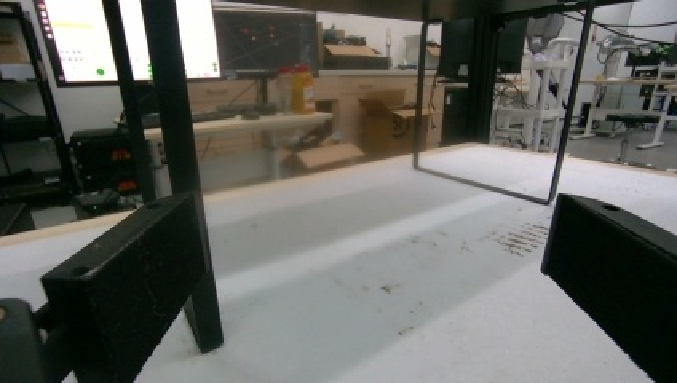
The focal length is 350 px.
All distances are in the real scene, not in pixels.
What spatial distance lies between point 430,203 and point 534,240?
11.4 cm

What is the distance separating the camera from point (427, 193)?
0.41m

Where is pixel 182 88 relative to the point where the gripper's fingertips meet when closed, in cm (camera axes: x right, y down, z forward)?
(-7.3, -4.9, 2.6)

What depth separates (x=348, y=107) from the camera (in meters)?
2.94

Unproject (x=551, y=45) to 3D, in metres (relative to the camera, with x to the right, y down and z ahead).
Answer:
(1.444, -0.998, 2.337)

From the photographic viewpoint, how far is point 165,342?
7.41 inches

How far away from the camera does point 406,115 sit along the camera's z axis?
273.9 cm

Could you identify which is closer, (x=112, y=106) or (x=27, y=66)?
(x=27, y=66)

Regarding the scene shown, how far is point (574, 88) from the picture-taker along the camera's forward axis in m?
0.34

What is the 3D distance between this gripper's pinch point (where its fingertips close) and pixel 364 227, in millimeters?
217

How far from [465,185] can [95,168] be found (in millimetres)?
2598

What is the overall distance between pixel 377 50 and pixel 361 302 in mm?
3134

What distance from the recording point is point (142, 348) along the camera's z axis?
6.2 centimetres

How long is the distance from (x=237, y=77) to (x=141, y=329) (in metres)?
1.76

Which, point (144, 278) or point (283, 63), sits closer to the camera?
point (144, 278)

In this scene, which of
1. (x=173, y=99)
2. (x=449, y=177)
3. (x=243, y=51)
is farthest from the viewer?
(x=243, y=51)

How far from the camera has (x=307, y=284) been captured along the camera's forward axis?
9.38 inches

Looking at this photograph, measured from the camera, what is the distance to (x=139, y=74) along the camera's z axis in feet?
4.49

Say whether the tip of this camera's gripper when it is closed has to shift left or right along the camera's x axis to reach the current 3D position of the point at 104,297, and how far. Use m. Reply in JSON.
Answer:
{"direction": "left", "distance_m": 0.047}

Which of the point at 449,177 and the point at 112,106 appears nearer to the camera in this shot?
the point at 449,177

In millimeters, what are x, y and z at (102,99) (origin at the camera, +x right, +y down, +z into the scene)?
(-1823, -714, 2655)

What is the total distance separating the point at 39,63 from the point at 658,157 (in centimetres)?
509.4

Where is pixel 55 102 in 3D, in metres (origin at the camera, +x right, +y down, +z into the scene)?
(-2.029, -0.638, 2.456)

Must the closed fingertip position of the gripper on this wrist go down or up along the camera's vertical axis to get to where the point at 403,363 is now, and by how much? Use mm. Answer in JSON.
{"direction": "down", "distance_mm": 78}

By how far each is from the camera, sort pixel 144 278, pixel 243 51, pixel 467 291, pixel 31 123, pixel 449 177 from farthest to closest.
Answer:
1. pixel 31 123
2. pixel 243 51
3. pixel 449 177
4. pixel 467 291
5. pixel 144 278

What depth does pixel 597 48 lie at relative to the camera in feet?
12.05

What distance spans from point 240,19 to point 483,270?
1687 mm
